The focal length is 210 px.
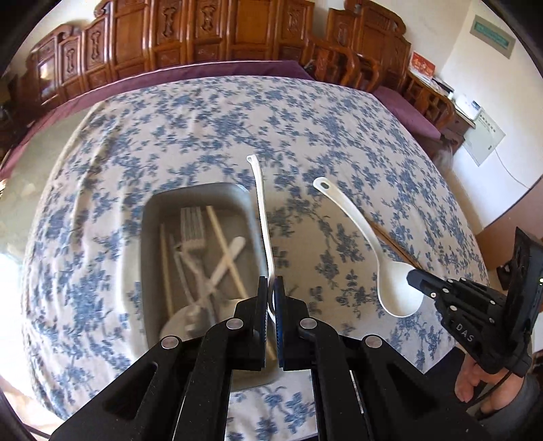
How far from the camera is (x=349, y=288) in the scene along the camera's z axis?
245 mm

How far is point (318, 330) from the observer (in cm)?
7.4

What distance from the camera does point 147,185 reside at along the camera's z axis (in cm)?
27.4

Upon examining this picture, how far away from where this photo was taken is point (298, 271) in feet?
0.81

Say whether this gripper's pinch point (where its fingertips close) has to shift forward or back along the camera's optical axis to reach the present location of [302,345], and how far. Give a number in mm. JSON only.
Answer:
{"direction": "back", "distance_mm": 60}

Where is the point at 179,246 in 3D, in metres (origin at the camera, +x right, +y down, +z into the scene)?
(-0.111, 0.018, 0.236)

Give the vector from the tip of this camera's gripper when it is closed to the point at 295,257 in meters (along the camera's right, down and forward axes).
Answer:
(0.030, -0.001, 0.124)

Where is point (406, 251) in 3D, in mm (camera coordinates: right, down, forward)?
(218, 33, 286)

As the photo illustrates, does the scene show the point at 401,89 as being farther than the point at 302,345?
Yes

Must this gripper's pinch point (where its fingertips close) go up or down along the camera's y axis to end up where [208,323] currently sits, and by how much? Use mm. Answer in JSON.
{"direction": "down", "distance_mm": 62}

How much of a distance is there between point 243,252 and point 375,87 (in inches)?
35.05

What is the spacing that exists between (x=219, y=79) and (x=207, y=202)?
0.47 metres

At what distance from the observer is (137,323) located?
18.4 centimetres

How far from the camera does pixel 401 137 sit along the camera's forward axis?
18.59 inches

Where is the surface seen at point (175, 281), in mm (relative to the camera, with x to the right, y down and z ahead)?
(-109, 58, 216)

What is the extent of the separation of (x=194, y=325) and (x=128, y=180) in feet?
0.82

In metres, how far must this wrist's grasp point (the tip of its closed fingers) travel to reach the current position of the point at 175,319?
0.12

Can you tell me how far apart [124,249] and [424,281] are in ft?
1.15

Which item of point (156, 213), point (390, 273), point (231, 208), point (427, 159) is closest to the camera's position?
point (390, 273)

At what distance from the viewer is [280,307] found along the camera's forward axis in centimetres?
9.0

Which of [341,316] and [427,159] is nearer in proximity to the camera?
[341,316]

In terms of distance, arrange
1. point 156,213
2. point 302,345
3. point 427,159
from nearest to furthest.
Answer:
point 302,345, point 156,213, point 427,159

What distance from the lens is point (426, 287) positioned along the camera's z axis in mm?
159

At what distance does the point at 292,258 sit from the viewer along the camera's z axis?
0.25 meters

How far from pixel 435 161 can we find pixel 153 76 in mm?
2062

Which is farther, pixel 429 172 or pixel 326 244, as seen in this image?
pixel 429 172

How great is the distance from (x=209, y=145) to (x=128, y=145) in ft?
0.57
